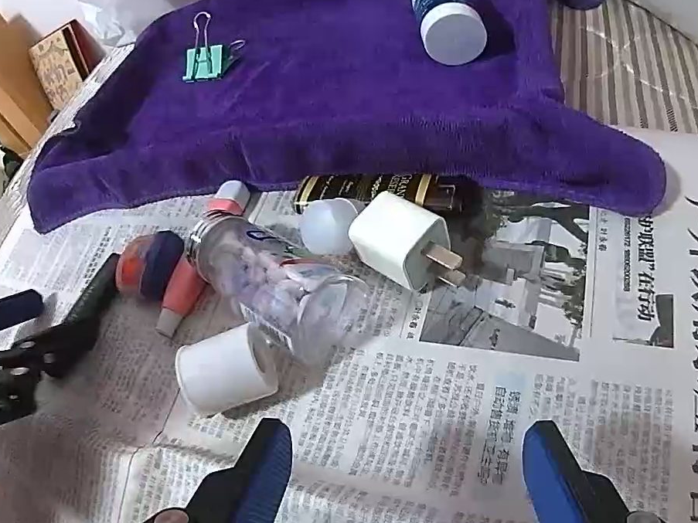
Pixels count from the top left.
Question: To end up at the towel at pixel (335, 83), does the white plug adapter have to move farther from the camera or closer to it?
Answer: farther

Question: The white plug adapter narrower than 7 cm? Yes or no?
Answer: yes

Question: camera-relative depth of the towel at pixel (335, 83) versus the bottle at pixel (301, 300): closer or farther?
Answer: farther

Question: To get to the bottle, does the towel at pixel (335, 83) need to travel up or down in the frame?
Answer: down

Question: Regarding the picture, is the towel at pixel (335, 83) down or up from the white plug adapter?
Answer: up

